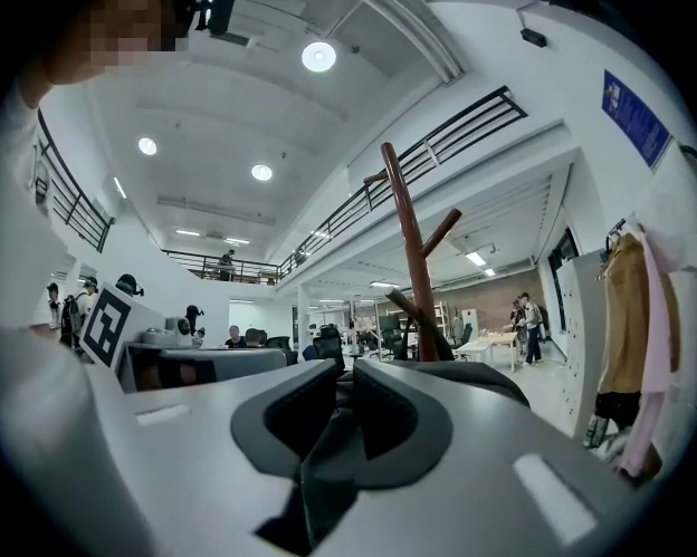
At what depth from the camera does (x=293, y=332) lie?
724.3cm

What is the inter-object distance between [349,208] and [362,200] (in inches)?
20.32

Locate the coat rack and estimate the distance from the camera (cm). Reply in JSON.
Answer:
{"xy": [411, 241], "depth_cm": 28.3}

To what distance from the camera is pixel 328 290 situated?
18.146ft

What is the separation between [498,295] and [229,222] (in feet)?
36.450

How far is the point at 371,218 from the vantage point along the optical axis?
94.75 inches

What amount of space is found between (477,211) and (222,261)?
8020mm

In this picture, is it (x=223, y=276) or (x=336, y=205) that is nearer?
(x=336, y=205)

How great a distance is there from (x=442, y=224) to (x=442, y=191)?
1863mm

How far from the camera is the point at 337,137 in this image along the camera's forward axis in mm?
3678

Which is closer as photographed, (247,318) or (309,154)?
(309,154)

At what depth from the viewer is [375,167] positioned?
288.4cm

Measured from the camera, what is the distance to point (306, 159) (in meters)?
4.373

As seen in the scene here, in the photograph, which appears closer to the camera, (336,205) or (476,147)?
(476,147)

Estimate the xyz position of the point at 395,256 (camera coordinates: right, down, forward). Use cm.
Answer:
(104.5, -49.2, 362.4)

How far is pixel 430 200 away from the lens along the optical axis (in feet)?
5.726

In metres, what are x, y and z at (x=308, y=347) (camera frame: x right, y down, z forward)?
(-0.760, 1.333, 3.067)

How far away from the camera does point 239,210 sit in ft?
19.732
